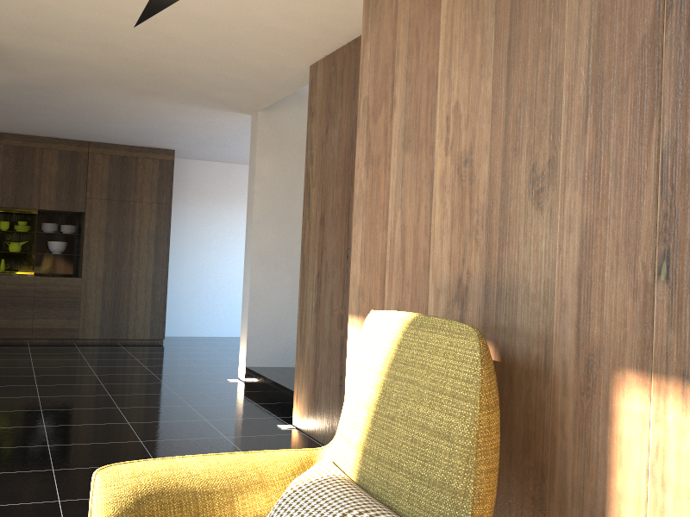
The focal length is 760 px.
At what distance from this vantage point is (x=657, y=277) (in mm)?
1533

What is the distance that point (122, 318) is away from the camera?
10.3 metres

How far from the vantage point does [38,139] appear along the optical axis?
9882 millimetres

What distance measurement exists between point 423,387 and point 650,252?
0.59 meters

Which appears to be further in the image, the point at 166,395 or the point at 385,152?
the point at 166,395

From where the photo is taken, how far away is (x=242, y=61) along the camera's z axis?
5.68 meters

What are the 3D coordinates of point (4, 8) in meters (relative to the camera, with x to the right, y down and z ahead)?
(-2.10, -1.54, 4.65)

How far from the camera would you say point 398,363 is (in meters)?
1.92

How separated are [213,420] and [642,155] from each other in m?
4.66

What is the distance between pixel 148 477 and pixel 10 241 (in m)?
9.12

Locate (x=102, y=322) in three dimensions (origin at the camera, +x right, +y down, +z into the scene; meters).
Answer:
(-3.26, 0.86, 10.24)

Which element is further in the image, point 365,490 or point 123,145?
point 123,145

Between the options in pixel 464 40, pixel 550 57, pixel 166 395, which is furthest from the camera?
pixel 166 395

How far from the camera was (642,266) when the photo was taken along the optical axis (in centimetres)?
157

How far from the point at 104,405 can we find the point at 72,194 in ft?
15.6

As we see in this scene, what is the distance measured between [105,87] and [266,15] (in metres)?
2.75

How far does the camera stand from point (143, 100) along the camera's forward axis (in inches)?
287

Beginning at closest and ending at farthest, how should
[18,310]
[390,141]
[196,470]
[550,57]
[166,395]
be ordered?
[550,57], [196,470], [390,141], [166,395], [18,310]

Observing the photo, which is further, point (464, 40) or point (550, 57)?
point (464, 40)

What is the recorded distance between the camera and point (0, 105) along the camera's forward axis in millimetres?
7874

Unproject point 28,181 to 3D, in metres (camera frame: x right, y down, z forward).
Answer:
(-4.10, -1.00, 9.84)

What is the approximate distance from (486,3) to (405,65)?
18.5 inches

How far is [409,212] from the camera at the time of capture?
2.49 metres
